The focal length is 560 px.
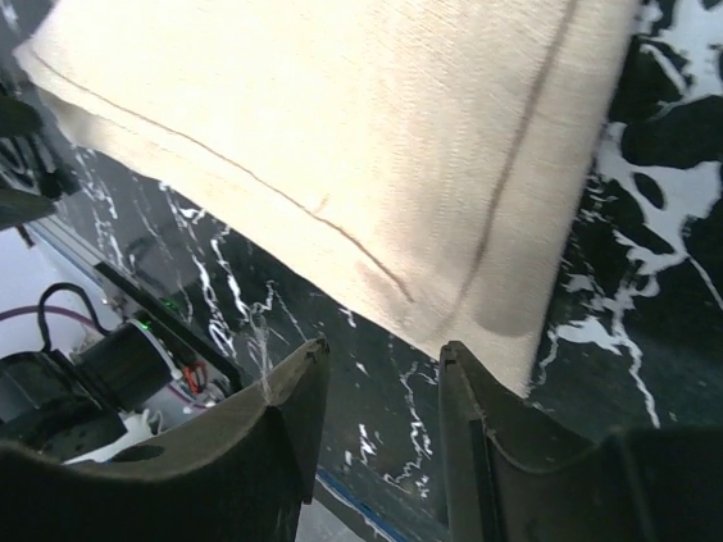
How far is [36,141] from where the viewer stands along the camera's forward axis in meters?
0.439

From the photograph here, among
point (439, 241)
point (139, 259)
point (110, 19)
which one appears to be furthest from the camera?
point (139, 259)

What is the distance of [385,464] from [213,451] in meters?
0.252

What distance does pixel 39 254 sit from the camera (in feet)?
2.234

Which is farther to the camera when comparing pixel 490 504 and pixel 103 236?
pixel 103 236

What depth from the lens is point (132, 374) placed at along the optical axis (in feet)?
1.470

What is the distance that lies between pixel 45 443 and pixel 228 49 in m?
0.332

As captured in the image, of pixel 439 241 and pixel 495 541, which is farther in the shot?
pixel 439 241

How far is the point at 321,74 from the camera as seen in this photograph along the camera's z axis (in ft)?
0.537

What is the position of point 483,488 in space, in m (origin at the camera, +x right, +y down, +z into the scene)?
(0.016, 0.028, 0.069)

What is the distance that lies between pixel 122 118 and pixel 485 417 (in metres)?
0.207

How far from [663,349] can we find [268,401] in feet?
0.336

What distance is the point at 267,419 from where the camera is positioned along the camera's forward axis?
0.090 m

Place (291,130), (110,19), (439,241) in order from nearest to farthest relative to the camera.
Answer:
(439,241) → (291,130) → (110,19)

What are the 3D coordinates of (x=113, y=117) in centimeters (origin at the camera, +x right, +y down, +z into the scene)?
(-10.2, -6.3, 24.0)

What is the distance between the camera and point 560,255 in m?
0.139

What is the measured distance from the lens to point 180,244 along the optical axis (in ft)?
1.127

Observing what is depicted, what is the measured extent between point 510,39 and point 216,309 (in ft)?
0.943

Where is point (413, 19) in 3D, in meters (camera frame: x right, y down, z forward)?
(0.012, -0.058, 0.130)

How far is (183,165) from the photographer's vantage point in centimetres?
23.2

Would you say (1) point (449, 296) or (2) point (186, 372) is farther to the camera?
(2) point (186, 372)

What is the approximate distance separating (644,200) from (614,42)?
0.036 m

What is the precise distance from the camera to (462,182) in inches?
5.77
